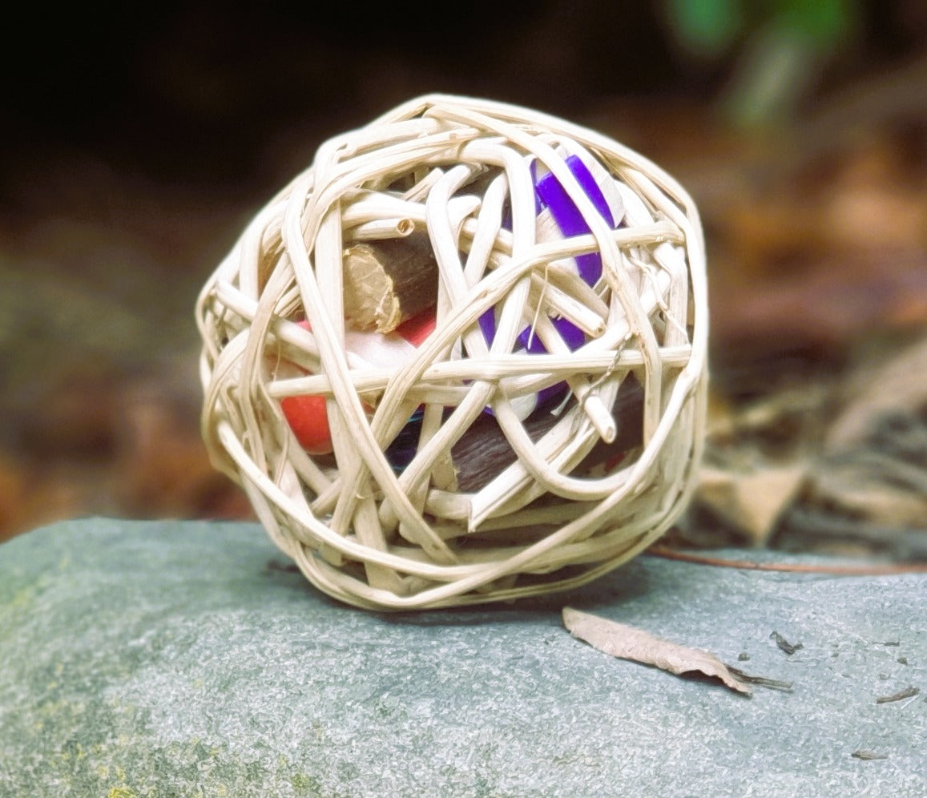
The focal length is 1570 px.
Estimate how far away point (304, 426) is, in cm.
23.7
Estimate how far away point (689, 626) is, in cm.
24.0
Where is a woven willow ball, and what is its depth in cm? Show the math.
Position in the image: (461, 359)
Edge pixels: (260, 518), (676, 184)
Apparent size = sqrt((676 - 260)^2 + (518 - 184)^2) = 533 px
True size ≈ 7.8 cm
Distance from the camera = focal length * true size / apparent size = 1570 * 7.8 / 533 = 23.0 cm
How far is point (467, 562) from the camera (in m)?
0.235
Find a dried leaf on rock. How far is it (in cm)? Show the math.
Position in the image: (646, 648)
Edge pixels: (562, 616), (750, 691)
Apparent size = sqrt((750 - 562)^2 + (691 - 616)^2) = 202 px
True size ≈ 3.0 cm
Distance from the camera = focal length * true size / apparent size = 1570 * 3.0 / 202 = 23.3 cm
